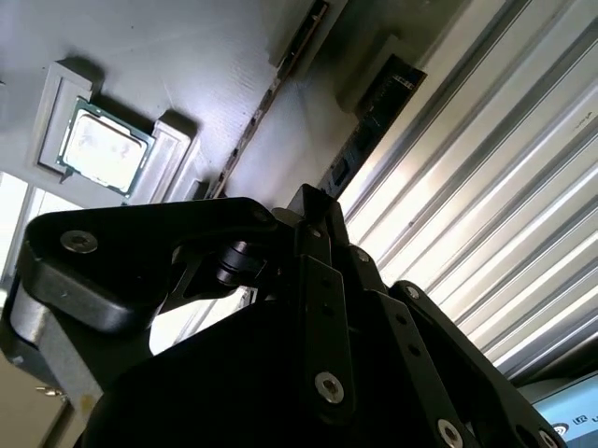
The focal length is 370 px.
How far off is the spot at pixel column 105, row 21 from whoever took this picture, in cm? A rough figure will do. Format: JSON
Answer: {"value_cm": 16}
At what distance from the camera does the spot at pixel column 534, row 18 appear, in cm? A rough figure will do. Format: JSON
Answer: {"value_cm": 17}
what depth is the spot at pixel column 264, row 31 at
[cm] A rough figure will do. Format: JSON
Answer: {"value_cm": 16}
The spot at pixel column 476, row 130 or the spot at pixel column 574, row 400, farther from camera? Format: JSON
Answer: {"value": "spot at pixel column 574, row 400"}
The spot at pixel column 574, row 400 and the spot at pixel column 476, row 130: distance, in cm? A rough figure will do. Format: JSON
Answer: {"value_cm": 21}
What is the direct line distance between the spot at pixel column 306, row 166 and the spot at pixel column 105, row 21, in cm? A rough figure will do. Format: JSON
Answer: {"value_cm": 11}
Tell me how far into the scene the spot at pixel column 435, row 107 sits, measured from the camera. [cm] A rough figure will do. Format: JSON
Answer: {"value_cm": 18}
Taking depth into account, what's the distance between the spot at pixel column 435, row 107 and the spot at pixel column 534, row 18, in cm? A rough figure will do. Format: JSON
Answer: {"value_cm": 5}
